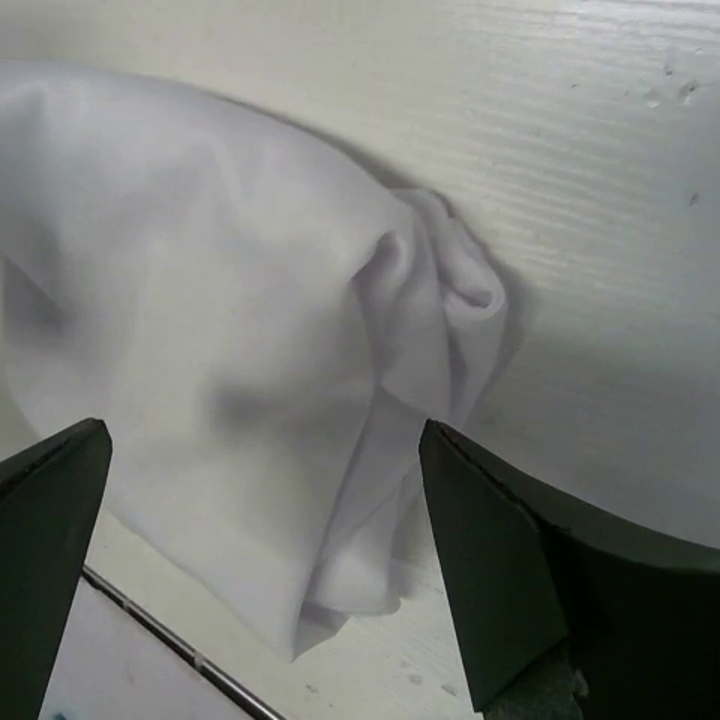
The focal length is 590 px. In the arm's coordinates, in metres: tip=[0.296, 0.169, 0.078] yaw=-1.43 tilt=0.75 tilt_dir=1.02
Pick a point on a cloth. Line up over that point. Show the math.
Cloth: at (263, 314)
Going straight down, the gripper lands at: (334, 385)
Error right in the picture ≈ -0.023 m
Error up in the picture ≈ 0.019 m
Picture right, in the arm's axes = (cos(yaw), sin(yaw)) = (cos(-1.43), sin(-1.43)) = (0.140, -0.990)
Picture up, in the arm's axes = (-sin(yaw), cos(yaw)) = (0.990, 0.140)
Move = error right · picture right + error up · picture up = -0.023 · (0.140, -0.990) + 0.019 · (0.990, 0.140) = (0.016, 0.025) m
New position = tip + move = (0.296, 0.169) + (0.016, 0.025) = (0.312, 0.194) m
Length of the move = √(0.016² + 0.025²) = 0.030 m
Lined up before the move (within 0.02 m)? 0.030 ≥ 0.02, so no
